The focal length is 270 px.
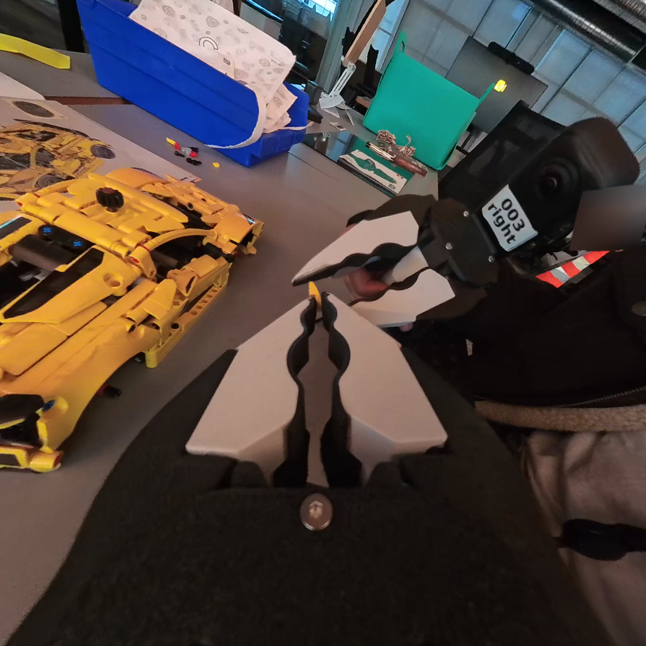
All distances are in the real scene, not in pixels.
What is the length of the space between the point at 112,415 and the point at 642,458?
0.380 m

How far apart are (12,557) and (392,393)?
0.170 m

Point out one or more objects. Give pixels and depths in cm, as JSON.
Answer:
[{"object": "part-built yellow Lego car", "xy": [105, 279], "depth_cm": 14.8}, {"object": "blue bin", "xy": [175, 80], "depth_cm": 38.9}]

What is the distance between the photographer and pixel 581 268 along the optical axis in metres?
1.747

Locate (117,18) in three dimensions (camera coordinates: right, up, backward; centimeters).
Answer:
(-27.2, 40.4, -36.0)

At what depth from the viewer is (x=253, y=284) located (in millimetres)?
273

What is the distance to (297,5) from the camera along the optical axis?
15.965 feet

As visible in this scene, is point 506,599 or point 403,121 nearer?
point 506,599

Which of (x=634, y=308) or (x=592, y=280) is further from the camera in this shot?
(x=592, y=280)

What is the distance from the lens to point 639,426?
0.224 metres

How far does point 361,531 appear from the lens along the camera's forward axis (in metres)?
0.047

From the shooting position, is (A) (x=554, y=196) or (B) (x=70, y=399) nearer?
(B) (x=70, y=399)

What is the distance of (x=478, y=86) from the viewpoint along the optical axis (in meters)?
4.864

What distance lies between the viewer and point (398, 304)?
0.166m

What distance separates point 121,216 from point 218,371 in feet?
0.485

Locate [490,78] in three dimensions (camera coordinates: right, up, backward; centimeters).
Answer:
(295.1, 430.1, -476.9)

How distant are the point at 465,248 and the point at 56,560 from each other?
0.920ft

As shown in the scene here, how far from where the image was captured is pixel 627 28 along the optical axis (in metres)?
4.281
